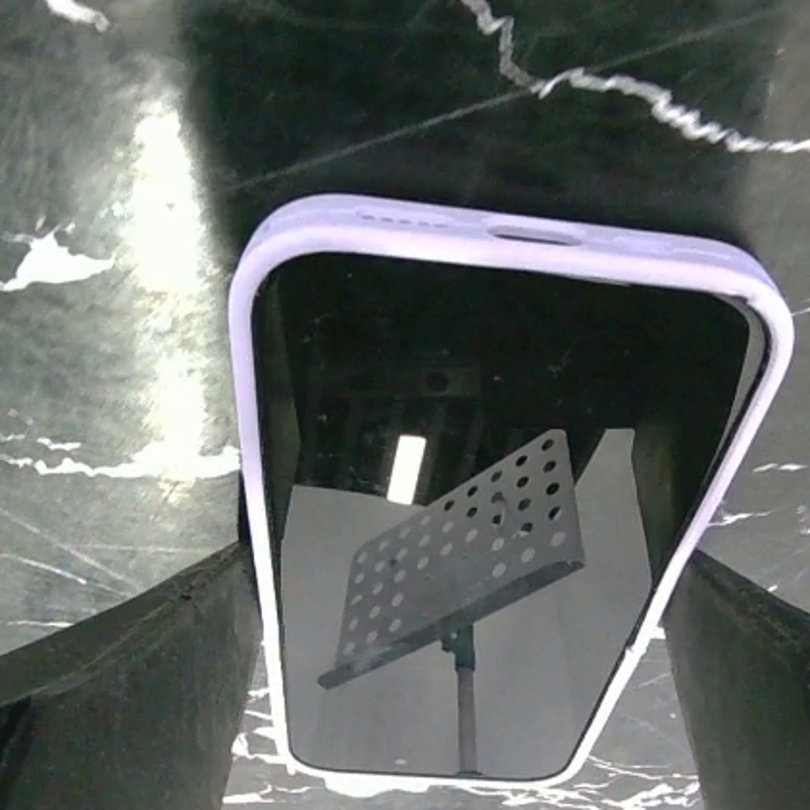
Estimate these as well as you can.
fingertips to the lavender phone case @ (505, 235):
7 cm
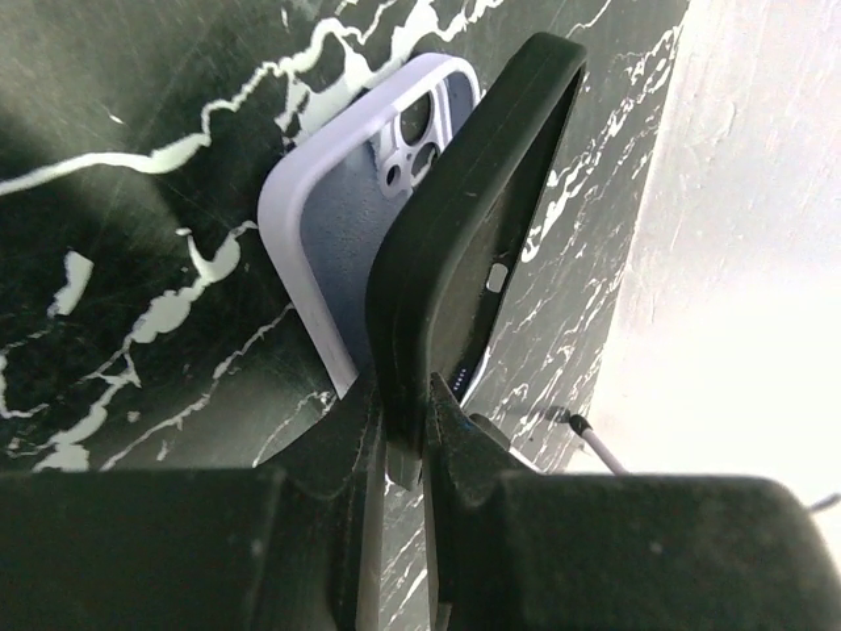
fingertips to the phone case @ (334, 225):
5 cm
